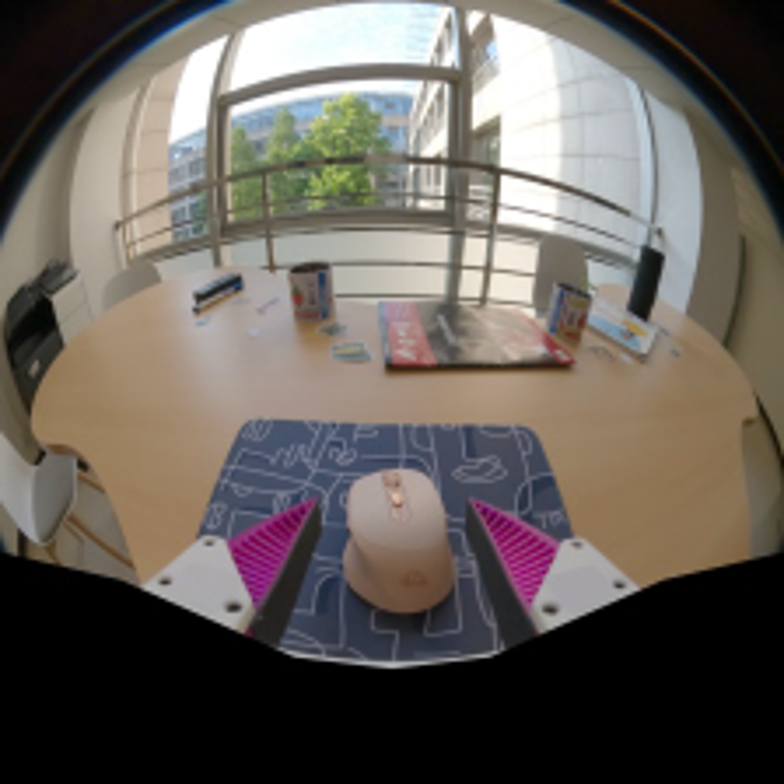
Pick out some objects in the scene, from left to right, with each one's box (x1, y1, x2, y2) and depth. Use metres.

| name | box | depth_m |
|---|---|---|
| dark blue mouse pad | [200, 420, 570, 665] | 0.255 |
| red and black magazine | [378, 301, 574, 368] | 0.446 |
| white chair | [532, 234, 588, 318] | 1.250 |
| small colourful box | [546, 284, 592, 343] | 0.435 |

